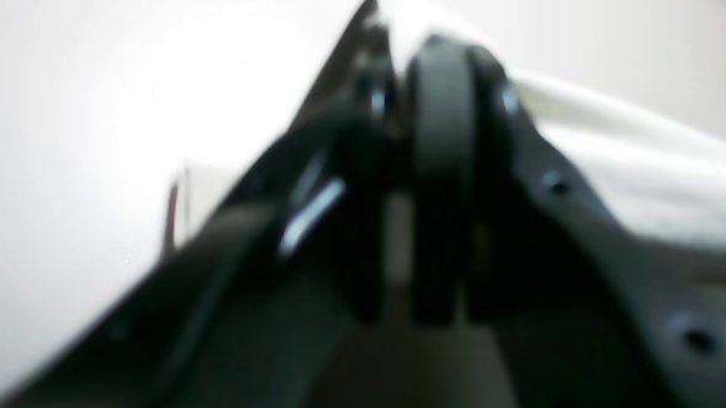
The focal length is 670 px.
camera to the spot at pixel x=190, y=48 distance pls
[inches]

15.8

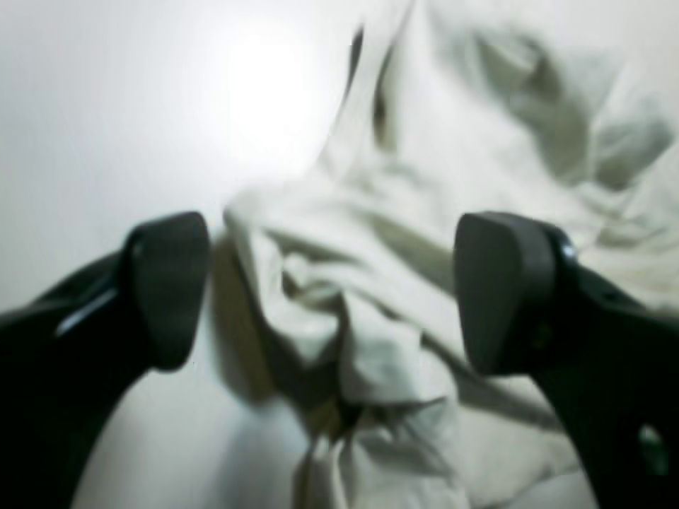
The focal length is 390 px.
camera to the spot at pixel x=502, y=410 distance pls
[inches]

9.7

